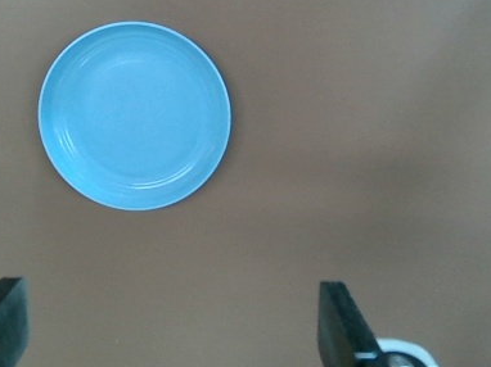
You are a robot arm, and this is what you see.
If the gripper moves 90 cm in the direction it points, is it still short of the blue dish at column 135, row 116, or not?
Nope.
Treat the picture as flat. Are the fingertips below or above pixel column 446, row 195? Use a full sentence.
The fingertips appear below pixel column 446, row 195 in the picture.
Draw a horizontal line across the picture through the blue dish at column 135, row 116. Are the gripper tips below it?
Yep.
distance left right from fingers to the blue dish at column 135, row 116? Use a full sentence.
The lateral shift required before the jaws line up with the blue dish at column 135, row 116 is 6.6 cm to the left.
